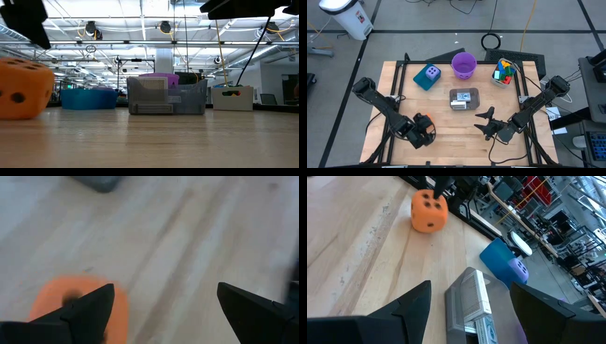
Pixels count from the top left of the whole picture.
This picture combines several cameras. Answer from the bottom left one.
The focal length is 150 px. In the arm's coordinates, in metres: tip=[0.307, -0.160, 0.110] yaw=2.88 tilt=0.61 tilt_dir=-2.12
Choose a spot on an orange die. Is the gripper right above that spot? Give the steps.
Orange die: pixel (46, 307)
Spot straight below the gripper: (141, 293)
Error right in the image ≈ -0.126 m
Error up in the image ≈ -0.018 m
Image right, in the arm's axes = (cos(yaw), sin(yaw)) = (cos(2.88), sin(2.88)) = (-0.966, 0.259)
Image up, in the arm's axes = (-sin(yaw), cos(yaw)) = (-0.259, -0.966)
Move = error right * image right + error up * image up = -0.126 * (-0.966, 0.259) + (-0.018) * (-0.259, -0.966) = (0.126, -0.015) m
Target = tip + move = (0.307, -0.160) + (0.126, -0.015) = (0.433, -0.175) m
Length of the move = sqrt(0.126^2 + (-0.015)^2) = 0.127 m
Lined up (within 0.02 m)? 0.127 >= 0.02, so no
